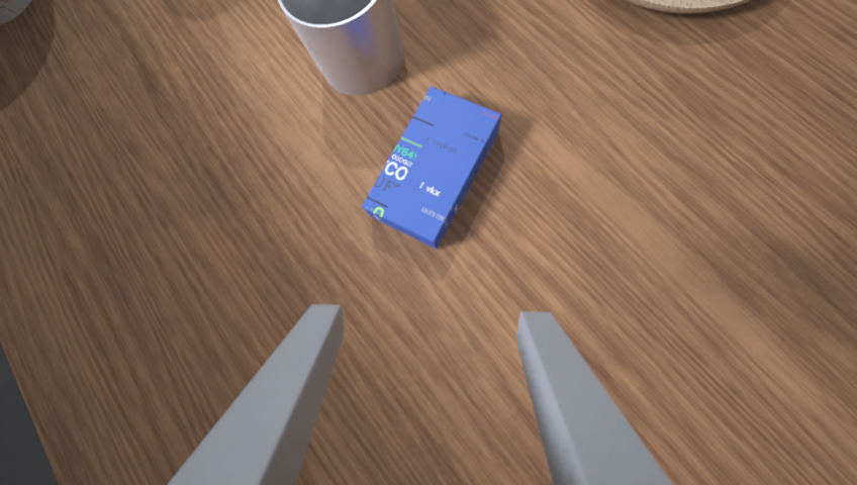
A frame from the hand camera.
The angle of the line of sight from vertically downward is 14 degrees.
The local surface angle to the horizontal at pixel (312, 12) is 89 degrees.
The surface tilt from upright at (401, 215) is 90 degrees.
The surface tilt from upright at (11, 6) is 30 degrees.
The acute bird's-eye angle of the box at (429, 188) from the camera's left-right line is 62 degrees.
